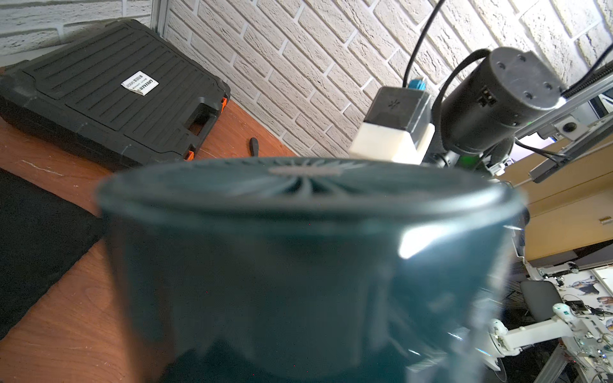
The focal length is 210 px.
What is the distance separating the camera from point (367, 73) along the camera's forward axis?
2.024 feet

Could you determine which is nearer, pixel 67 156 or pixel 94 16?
pixel 67 156

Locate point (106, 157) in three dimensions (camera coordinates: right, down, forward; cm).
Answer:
(-34.7, -6.7, 38.1)

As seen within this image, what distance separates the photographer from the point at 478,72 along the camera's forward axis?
0.520ft

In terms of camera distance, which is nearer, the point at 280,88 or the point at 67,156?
the point at 67,156

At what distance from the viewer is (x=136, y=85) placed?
43.8 cm

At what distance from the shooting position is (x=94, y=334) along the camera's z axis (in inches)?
12.07

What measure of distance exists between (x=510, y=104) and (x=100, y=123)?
541 millimetres

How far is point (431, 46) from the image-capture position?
54.0cm

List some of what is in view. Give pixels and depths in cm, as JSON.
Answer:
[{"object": "ribbed black hard case", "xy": [99, 96], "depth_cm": 38.6}]

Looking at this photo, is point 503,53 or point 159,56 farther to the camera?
point 159,56

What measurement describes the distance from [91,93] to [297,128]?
544 millimetres

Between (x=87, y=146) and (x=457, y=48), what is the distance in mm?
813

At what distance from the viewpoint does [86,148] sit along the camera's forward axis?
14.59 inches

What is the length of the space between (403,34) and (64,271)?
0.804 m

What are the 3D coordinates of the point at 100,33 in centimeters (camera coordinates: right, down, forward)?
(-41.4, -31.8, 44.2)

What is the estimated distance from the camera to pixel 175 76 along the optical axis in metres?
0.510

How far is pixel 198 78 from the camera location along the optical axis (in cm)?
55.3
